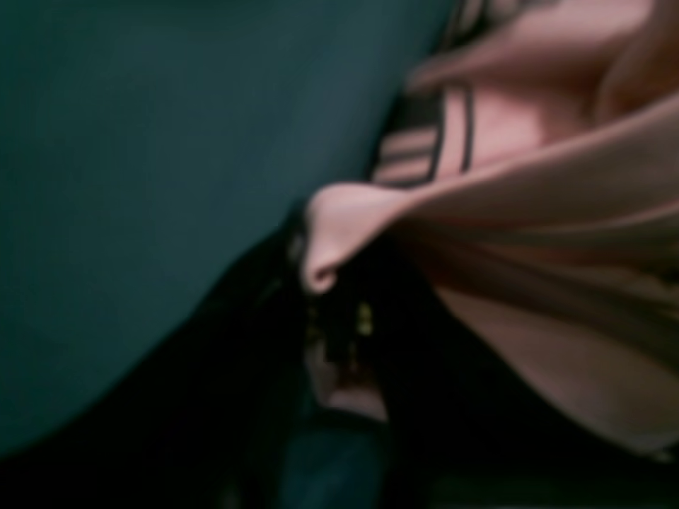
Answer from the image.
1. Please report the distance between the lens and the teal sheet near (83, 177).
0.117 meters
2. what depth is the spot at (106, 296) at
0.127 meters
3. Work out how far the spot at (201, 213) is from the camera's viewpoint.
0.126 meters
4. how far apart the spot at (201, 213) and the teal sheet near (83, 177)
0.037 meters
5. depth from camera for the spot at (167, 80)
0.115 meters
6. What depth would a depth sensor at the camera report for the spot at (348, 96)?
0.124 meters
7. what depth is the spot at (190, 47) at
0.114 meters
